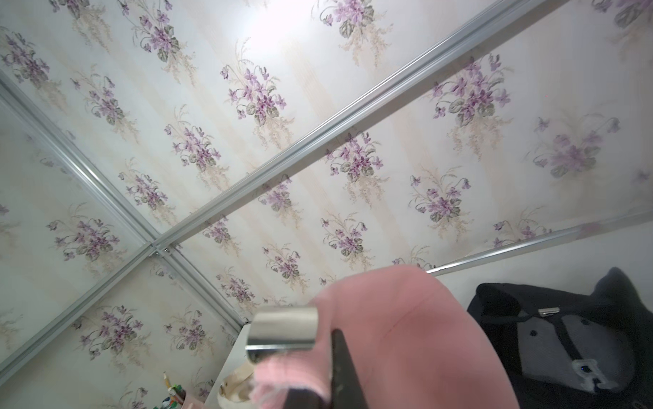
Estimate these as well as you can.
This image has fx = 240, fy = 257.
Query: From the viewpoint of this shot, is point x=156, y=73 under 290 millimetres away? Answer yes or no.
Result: no
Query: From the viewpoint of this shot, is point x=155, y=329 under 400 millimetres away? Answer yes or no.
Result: no
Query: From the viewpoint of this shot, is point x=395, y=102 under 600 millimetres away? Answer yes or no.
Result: yes
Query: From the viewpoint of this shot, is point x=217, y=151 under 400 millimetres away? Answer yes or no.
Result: no
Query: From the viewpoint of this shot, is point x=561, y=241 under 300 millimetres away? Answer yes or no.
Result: no
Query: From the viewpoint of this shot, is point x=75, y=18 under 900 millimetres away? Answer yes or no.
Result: yes
